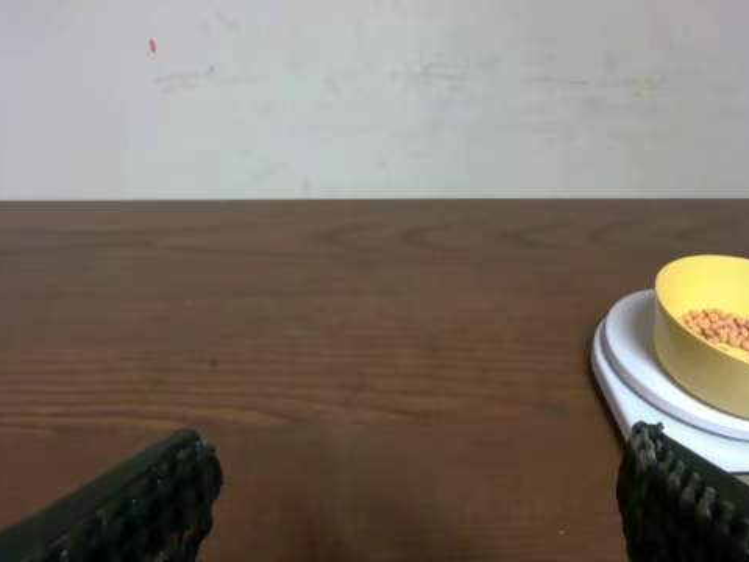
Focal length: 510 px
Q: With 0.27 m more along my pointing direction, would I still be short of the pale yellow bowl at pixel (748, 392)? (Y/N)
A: N
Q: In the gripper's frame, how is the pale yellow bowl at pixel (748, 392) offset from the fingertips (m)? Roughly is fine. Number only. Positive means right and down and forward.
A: [0.17, 0.10, 0.14]
